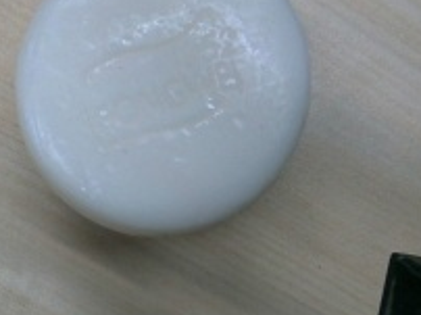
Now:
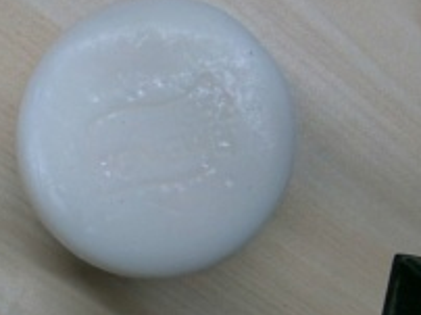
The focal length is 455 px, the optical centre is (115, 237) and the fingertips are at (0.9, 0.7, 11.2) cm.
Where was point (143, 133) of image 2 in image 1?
[142, 78]
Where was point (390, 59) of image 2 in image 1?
out of view
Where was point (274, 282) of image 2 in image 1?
[305, 243]
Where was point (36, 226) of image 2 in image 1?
[50, 198]
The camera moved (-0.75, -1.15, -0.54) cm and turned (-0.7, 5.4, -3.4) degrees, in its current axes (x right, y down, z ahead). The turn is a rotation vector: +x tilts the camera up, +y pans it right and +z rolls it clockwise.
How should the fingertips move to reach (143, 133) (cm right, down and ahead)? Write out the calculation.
In image 1: (142, 78)
Lens distortion: small
With the camera's turn undone = (142, 78) rotated by (0.7, -5.4, 3.4) degrees = (109, 73)
Disparity in y = 73 - 133 = -60 px
Pixels from centre = 73 - 237 = -164 px
Depth = (focal length · move down - pixels from centre · move ahead) / disparity = (455 · (-1.15) - (-164) · (-0.54)) / (-60) = (-523.25 - 88.56) / (-60) = -611.81 / (-60) = 10.2 cm
Right of the camera = (x - centre x) · depth / focal length = (143 - 115) · 10.2 / 455 = 0.6 cm
Down from the camera = (y - centre y) · depth / focal length = (133 - 237) · 10.2 / 455 = -2.3 cm
Offset = (right, down, depth) - fingertips = (0.6, -2.3, 10.2) - (0.9, 0.7, 11.2) = (-0.3, -3.0, -1.0) cm
Between the fingers? no
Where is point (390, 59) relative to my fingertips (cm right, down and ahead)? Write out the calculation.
In image 1: out of view, so can't triangulate
Depth by eye ≈ 13.8 cm
Right of the camera = (x - centre x) · depth / focal length = (390 - 115) · 13.8 / 455 = 8.3 cm
Down from the camera = (y - centre y) · depth / focal length = (59 - 237) · 13.8 / 455 = -5.4 cm
Offset = (right, down, depth) - fingertips = (8.3, -5.4, 13.8) - (0.9, 0.7, 11.2) = (7.4, -6.1, 2.6) cm
Between the fingers? no
